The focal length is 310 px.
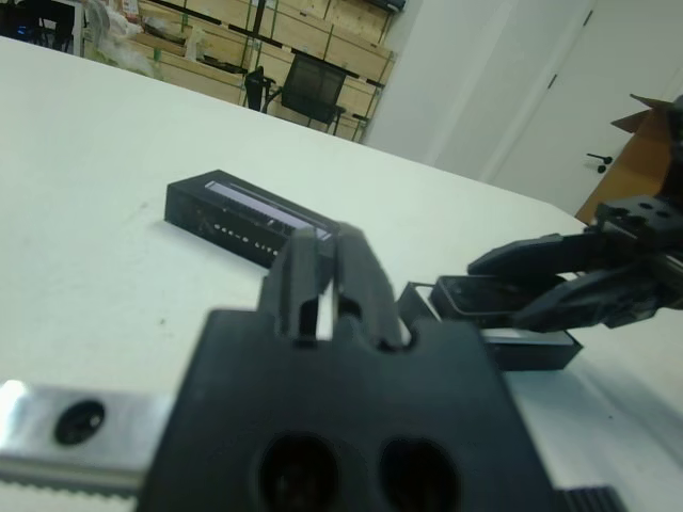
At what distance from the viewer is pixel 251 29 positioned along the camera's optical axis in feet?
8.244

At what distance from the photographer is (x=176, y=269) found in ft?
0.532

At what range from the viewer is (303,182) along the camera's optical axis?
342mm

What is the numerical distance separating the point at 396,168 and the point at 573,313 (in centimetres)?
46.4

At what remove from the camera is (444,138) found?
2782 mm

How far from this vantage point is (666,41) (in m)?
1.832

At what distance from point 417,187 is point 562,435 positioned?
0.407 metres

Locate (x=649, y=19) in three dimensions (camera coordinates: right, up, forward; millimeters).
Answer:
(2171, 1585, 1931)

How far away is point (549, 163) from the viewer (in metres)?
2.521

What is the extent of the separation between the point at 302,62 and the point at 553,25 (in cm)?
198.2

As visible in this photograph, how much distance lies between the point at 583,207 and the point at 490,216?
2362mm

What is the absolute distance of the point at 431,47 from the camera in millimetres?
2422

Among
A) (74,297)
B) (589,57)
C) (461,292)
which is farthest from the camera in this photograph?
(589,57)

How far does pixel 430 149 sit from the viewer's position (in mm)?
2828

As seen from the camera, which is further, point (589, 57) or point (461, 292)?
point (589, 57)

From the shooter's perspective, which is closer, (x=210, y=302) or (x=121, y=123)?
(x=210, y=302)

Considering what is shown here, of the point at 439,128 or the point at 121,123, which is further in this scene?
the point at 439,128

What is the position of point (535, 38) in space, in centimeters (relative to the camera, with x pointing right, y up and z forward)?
(166.2, 171.6, 242.4)

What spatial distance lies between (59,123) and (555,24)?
3.388m

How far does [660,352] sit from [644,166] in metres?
2.365

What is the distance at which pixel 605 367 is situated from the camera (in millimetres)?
225

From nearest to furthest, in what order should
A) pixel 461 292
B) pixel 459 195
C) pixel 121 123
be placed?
pixel 461 292 → pixel 121 123 → pixel 459 195

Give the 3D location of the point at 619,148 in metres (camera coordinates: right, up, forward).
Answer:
(1.988, 0.732, 2.067)
